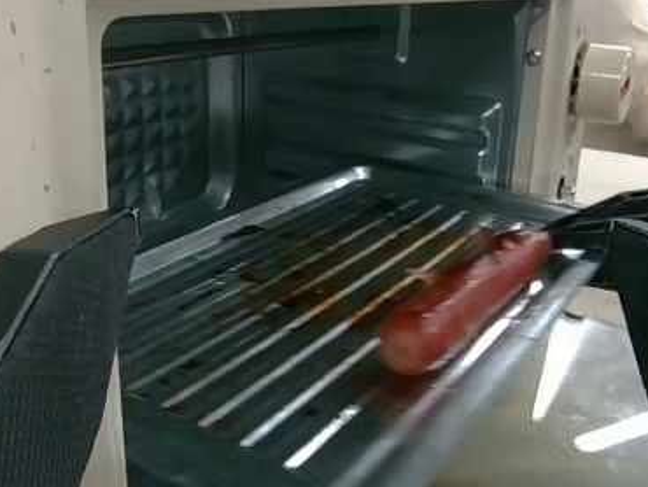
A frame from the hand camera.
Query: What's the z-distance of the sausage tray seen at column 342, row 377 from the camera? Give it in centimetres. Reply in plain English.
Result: The z-distance from the camera to the sausage tray seen at column 342, row 377 is 20.8 centimeters.
